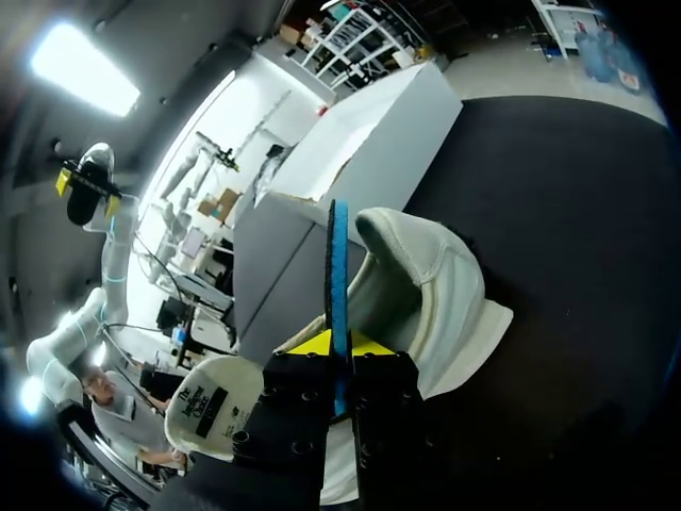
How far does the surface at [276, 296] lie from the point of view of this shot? Looks like 43.1 cm.
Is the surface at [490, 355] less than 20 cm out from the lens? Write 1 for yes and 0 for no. 1
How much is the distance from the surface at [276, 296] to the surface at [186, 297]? Roughly 192.6 cm in a straight line.
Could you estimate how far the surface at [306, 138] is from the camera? It's 54.3 cm away.
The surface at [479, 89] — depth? The depth is 139.6 cm.
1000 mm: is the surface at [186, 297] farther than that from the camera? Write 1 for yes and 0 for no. 1
